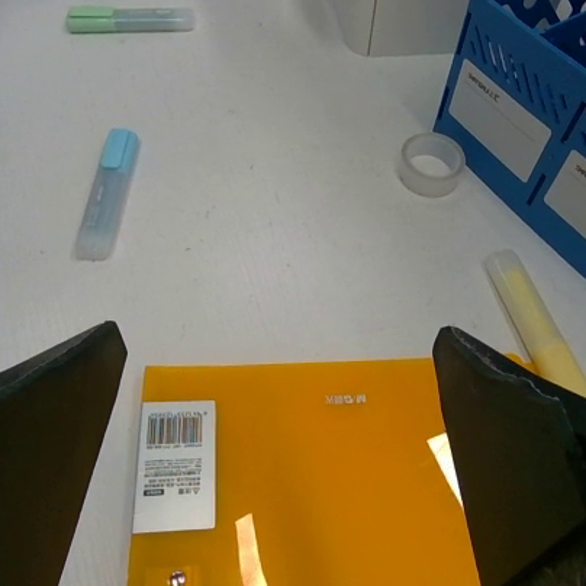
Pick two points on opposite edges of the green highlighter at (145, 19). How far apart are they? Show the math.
Real size ≈ 12.0 cm
Opposite edges: (65, 19), (195, 19)
Apparent size = 195 - 65 = 130 px
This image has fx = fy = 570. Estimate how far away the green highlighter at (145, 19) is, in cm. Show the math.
Depth = focal length × real size / apparent size = 570 × 12.0 / 130 = 52.6 cm
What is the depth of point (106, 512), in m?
0.307
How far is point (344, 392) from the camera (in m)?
0.346
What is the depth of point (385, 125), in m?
0.478
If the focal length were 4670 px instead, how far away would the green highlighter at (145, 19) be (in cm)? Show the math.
Depth = focal length × real size / apparent size = 4670 × 12.0 / 130 = 431.1 cm
